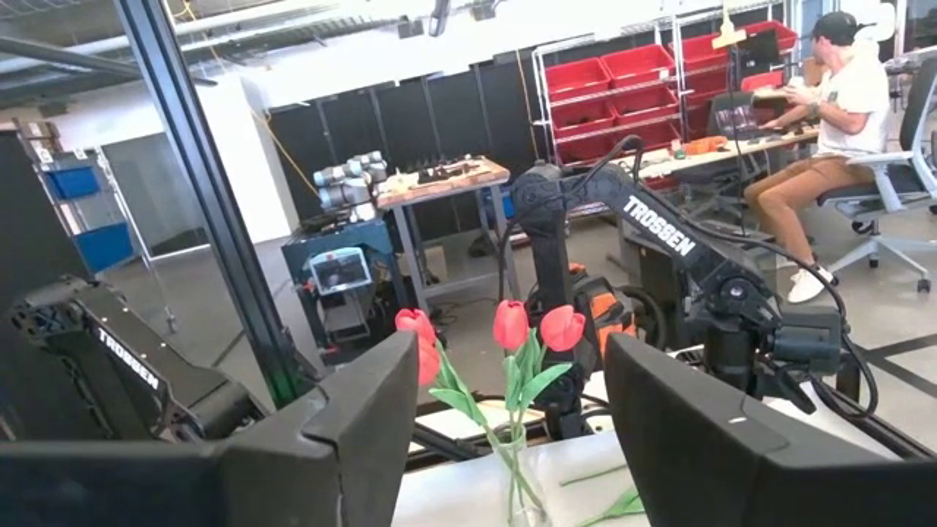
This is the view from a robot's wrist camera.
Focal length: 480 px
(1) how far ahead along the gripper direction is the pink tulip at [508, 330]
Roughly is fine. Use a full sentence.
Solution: Along where the gripper points, the separation between its tips and the pink tulip at [508, 330] is 312 millimetres.
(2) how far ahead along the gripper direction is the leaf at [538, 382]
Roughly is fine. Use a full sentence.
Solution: Along where the gripper points, the separation between its tips and the leaf at [538, 382] is 326 millimetres.
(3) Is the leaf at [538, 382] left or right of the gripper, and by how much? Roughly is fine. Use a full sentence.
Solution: Centering the tool tip on the leaf at [538, 382] calls for a sideways translation of 60 millimetres right.
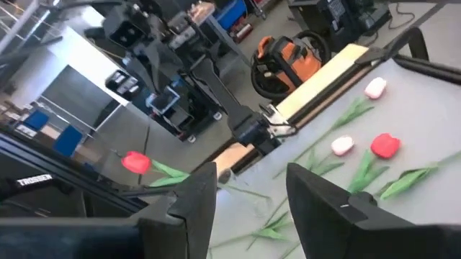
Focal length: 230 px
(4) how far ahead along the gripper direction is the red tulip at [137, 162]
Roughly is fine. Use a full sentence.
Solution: Along where the gripper points, the separation between its tips and the red tulip at [137, 162] is 254 millimetres.
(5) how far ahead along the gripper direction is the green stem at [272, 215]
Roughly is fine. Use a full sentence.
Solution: Along where the gripper points, the separation between its tips and the green stem at [272, 215] is 323 millimetres.
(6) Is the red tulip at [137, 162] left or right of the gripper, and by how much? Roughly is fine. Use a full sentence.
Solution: Centering the tool tip on the red tulip at [137, 162] calls for a sideways translation of 171 millimetres left.
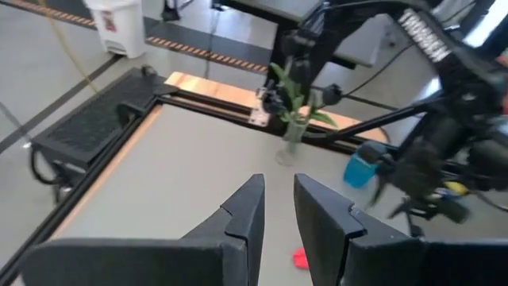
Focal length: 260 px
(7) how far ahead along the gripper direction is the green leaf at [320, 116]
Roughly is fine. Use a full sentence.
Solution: Along where the gripper points, the separation between its tips and the green leaf at [320, 116] is 383 millimetres.
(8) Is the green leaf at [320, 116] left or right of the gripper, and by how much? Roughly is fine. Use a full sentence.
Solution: Centering the tool tip on the green leaf at [320, 116] calls for a sideways translation of 110 millimetres right.
